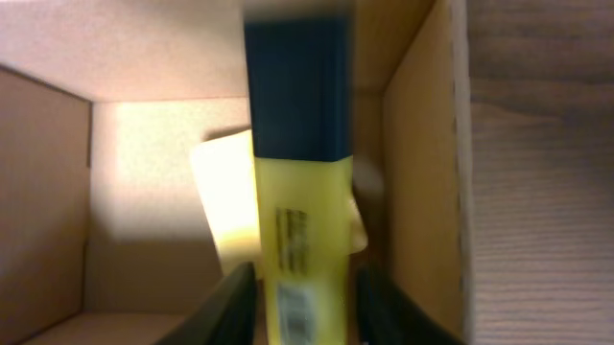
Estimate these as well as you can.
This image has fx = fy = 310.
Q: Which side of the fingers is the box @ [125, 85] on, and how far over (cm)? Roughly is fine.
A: 10 cm left
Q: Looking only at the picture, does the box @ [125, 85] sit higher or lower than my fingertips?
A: Higher
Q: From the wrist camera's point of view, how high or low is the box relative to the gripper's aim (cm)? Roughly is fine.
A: 4 cm up
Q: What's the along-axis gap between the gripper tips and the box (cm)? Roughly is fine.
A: About 10 cm
